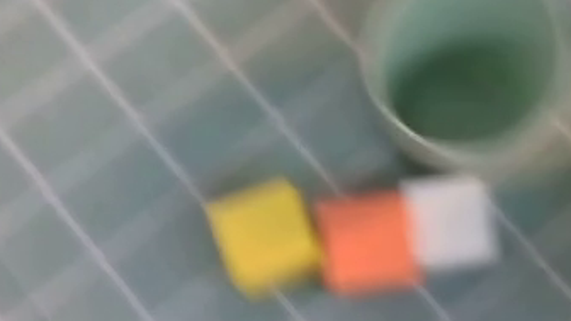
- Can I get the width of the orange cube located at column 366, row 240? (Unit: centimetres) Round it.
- around 3cm
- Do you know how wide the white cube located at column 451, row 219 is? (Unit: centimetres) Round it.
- around 3cm
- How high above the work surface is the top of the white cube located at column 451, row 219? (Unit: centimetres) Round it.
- around 3cm
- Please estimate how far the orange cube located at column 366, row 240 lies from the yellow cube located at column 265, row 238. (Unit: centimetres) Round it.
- around 4cm
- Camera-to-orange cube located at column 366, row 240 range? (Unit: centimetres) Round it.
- around 42cm
